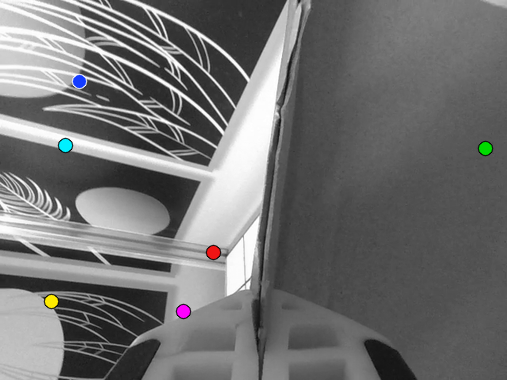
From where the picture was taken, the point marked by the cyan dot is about 0.478 m away.
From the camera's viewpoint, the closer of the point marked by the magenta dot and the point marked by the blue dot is the point marked by the blue dot.
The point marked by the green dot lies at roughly 0.176 m from the camera.
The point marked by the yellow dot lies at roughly 0.577 m from the camera.
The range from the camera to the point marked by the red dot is 0.741 m.
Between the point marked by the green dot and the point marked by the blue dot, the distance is 0.431 m.
